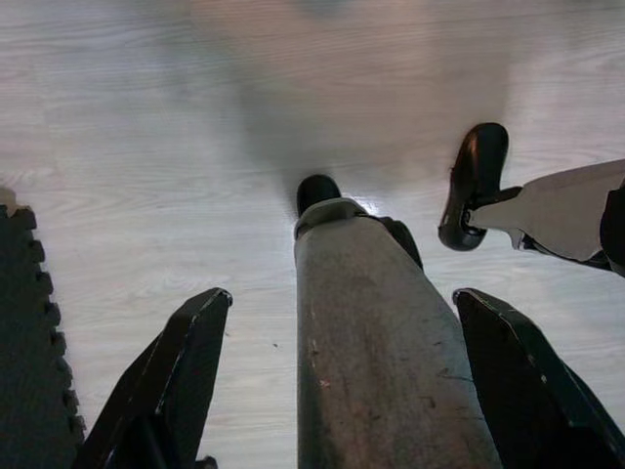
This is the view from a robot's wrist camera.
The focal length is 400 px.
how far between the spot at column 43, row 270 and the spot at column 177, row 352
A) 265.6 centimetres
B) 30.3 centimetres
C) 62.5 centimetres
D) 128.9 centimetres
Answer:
C
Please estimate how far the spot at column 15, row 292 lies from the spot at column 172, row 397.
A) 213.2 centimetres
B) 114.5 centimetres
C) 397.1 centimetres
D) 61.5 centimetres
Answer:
D
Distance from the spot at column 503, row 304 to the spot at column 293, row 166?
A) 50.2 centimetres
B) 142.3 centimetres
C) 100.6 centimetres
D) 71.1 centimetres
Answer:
A
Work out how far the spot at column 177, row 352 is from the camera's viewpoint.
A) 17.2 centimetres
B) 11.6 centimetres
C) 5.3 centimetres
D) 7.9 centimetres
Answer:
D
